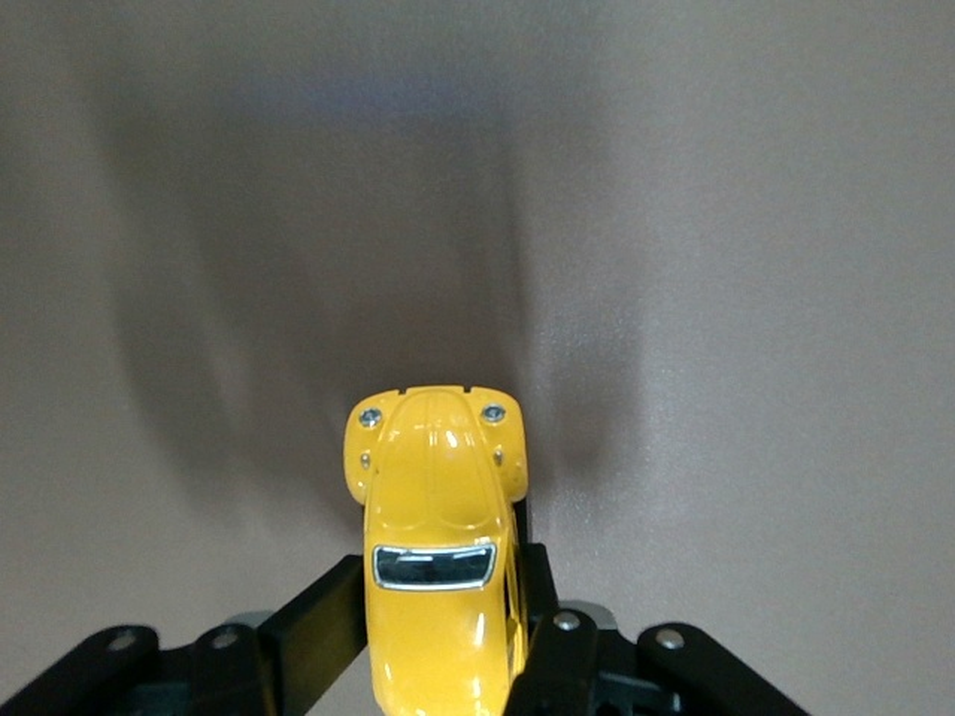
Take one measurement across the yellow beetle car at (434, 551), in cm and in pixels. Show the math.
Physical span ≈ 3.6 cm
Edges: (364, 551), (517, 551)
Apparent span = 517 - 364 = 153 px
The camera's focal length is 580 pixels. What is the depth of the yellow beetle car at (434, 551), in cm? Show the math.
Depth = focal length × physical span / apparent span = 580 × 3.6 / 153 = 13.6 cm
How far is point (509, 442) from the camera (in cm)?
14.6
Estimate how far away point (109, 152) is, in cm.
14.9
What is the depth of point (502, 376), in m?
0.158
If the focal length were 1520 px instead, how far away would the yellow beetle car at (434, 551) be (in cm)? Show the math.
Depth = focal length × physical span / apparent span = 1520 × 3.6 / 153 = 35.8 cm
